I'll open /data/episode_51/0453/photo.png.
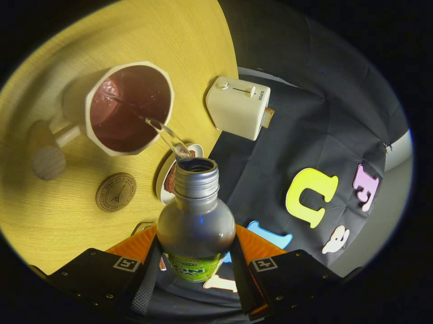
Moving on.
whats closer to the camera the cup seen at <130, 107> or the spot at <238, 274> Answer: The spot at <238, 274>
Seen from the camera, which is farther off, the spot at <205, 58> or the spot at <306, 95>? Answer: The spot at <306, 95>
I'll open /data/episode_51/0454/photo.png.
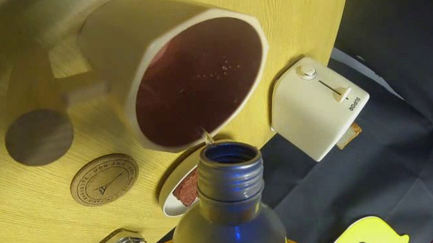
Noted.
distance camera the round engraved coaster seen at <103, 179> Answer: 0.229 m
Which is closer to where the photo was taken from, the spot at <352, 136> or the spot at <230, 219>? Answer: The spot at <230, 219>
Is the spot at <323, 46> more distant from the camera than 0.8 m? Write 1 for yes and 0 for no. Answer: 0
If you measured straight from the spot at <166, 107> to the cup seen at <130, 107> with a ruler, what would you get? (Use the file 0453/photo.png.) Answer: 0.056 m
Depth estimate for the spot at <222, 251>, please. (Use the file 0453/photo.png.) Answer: 0.095 m
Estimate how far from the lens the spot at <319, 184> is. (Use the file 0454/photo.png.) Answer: 0.610 m
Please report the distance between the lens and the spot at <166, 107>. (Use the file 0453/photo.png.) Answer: 0.127 m
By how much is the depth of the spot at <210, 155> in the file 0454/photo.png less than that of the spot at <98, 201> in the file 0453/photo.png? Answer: 0.095 m
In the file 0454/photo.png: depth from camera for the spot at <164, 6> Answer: 0.087 m
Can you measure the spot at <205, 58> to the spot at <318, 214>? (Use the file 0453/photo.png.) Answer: 0.901 m
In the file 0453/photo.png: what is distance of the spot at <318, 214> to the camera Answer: 0.597 m
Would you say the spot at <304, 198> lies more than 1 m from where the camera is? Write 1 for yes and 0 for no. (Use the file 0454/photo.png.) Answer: 0
